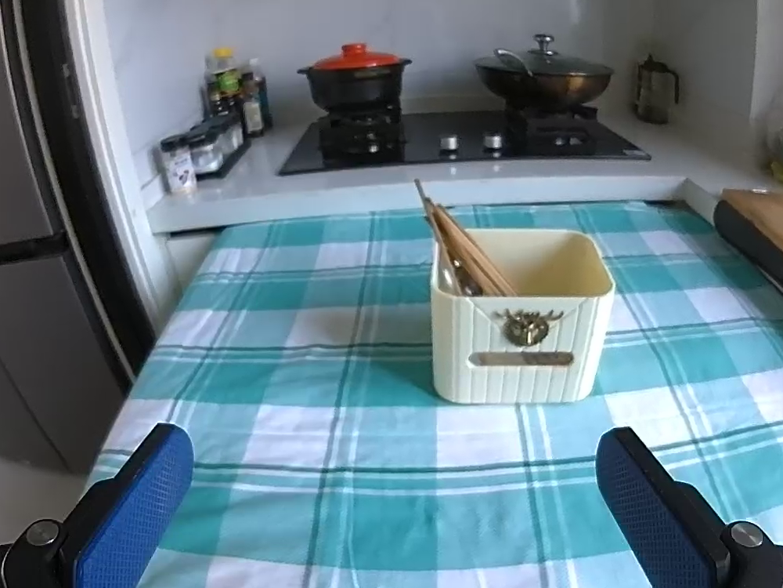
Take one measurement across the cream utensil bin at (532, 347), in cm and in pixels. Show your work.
Actual size ≈ 15.6 cm
Edges: (431, 316), (609, 316)
Size in pixels = 609 - 431 = 178 px
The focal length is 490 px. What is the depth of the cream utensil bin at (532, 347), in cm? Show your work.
Distance from the camera = focal length · actual size / size in pixels = 490 · 15.6 / 178 = 42.9 cm
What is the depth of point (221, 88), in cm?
107.8
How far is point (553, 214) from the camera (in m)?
0.79
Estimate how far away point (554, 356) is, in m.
0.41
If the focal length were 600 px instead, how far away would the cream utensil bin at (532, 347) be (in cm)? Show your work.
Distance from the camera = focal length · actual size / size in pixels = 600 · 15.6 / 178 = 52.6 cm
